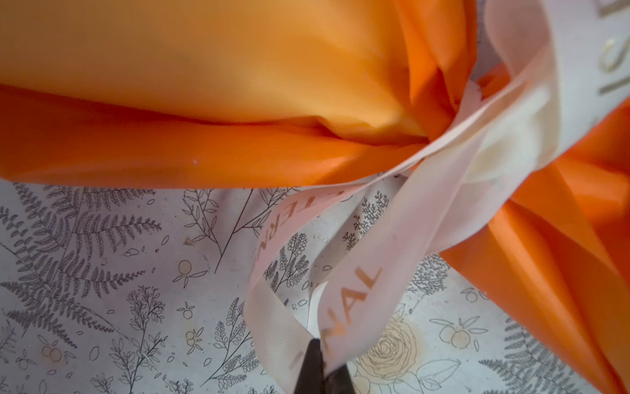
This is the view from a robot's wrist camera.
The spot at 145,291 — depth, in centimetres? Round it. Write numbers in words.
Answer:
eighteen centimetres
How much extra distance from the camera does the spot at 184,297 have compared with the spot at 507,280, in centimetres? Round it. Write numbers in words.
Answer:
eight centimetres
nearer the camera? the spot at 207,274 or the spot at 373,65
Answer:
the spot at 373,65
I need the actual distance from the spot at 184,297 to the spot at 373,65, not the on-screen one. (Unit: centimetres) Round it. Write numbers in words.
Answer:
sixteen centimetres
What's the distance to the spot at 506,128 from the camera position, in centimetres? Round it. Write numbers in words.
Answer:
seven centimetres
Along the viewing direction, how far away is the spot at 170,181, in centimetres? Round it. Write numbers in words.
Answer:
nine centimetres
